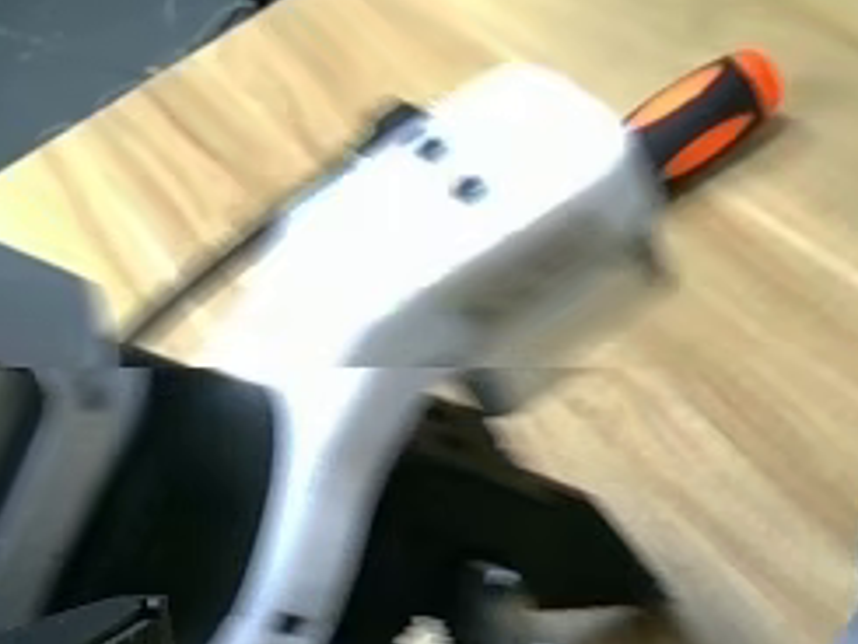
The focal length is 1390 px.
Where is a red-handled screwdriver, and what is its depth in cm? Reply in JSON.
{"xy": [716, 106], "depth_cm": 39.5}
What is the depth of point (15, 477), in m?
0.189
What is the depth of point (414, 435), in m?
0.220
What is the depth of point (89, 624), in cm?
9.3
